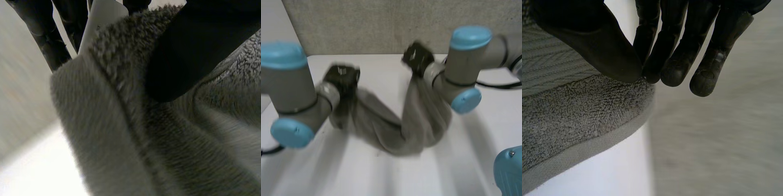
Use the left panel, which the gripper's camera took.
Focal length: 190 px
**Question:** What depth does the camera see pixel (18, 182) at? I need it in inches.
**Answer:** I'd estimate 18.6 in.

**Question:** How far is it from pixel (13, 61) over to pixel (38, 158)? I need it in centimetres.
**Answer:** About 28.3 cm.

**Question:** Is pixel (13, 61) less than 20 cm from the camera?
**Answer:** no

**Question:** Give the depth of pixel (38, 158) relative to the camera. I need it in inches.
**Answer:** It's roughly 20.2 in from the lens.

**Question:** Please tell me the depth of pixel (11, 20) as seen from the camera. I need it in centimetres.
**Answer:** It's about 52.5 cm away.

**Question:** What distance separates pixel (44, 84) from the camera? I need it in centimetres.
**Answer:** It's roughly 60.1 cm from the lens.

